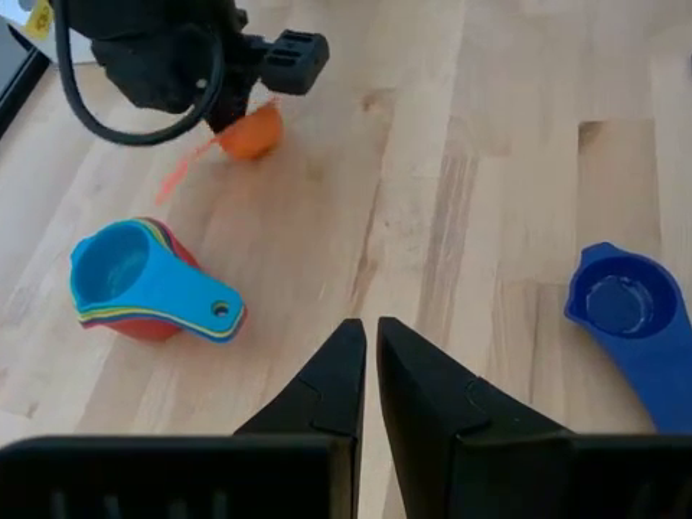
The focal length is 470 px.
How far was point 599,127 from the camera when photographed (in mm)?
339

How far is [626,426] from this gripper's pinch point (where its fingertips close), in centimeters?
21.0

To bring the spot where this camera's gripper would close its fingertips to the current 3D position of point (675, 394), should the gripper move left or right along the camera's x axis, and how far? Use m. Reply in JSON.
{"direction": "right", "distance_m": 0.157}

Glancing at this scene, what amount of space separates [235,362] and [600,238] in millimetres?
256

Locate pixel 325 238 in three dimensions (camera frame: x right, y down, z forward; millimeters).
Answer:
(-16, -16, 357)

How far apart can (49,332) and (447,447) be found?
0.423 metres

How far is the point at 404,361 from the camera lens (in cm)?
8.2

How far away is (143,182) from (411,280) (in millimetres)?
284

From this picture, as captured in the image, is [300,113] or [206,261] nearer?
[206,261]

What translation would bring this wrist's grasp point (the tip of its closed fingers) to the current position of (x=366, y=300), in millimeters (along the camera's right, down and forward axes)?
(8, 8, 214)

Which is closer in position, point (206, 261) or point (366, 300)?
point (366, 300)

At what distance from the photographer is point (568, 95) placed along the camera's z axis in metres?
0.359

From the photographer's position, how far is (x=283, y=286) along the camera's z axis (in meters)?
0.347

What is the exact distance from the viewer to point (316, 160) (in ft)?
1.305

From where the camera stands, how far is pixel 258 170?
0.410 metres

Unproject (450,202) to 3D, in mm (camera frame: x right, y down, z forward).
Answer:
(76, -41, 343)

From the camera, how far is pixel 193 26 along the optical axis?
297 millimetres

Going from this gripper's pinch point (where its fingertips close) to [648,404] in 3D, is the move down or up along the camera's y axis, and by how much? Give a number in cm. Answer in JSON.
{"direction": "down", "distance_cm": 5.3}

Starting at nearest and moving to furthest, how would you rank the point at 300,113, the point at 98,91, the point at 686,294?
the point at 686,294
the point at 300,113
the point at 98,91

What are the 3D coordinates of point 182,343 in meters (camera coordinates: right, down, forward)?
(-0.124, 0.064, 0.347)

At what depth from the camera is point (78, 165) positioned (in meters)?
0.486

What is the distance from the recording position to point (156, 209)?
42.2 centimetres

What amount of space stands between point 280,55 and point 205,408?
0.258 meters

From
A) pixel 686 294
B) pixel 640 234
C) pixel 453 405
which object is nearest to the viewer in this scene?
pixel 453 405

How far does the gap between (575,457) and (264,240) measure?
0.347 metres

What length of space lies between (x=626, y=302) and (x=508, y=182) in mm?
113
